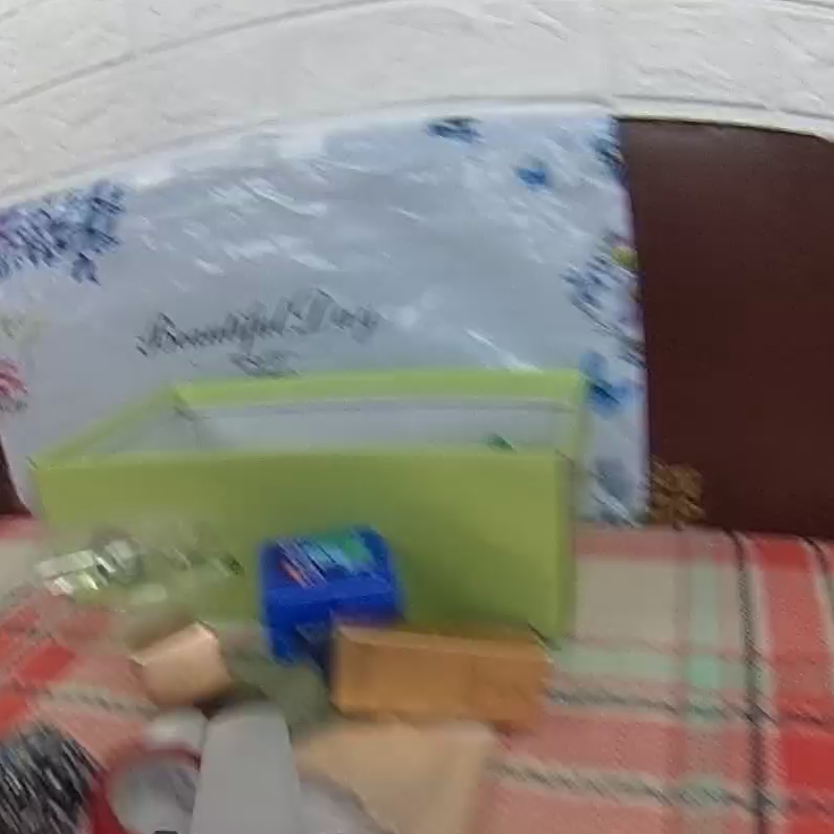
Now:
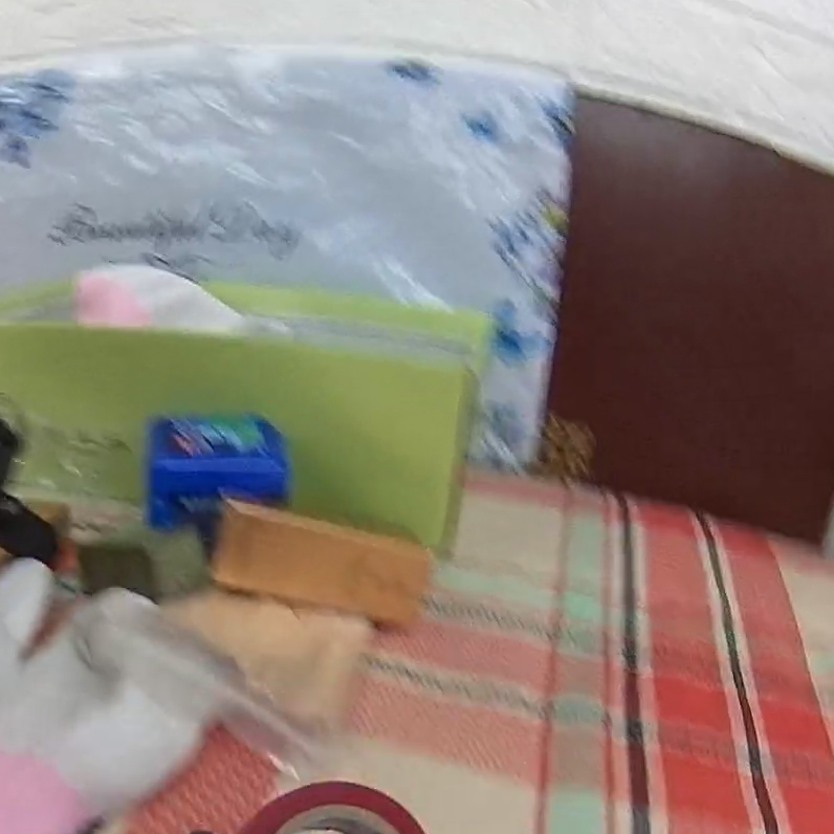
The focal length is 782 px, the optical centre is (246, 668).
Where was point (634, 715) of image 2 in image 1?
[759, 785]
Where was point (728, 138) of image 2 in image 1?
[775, 138]
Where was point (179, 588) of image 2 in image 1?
[301, 722]
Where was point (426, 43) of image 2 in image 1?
[460, 96]
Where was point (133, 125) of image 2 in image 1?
[193, 227]
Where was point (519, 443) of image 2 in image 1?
[629, 495]
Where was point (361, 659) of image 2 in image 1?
[488, 767]
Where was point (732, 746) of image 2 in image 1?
out of view
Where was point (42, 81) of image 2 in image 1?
[95, 194]
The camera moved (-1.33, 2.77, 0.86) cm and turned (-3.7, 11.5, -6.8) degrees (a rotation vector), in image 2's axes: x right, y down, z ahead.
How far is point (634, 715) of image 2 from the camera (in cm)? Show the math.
Match in image 1: (759, 785)
Lens distortion: too large to triangulate
Depth by eye ≈ 25.8 cm
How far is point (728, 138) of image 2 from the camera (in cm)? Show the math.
Match in image 1: (775, 138)
Lens distortion: too large to triangulate
Depth by eye ≈ 29.9 cm
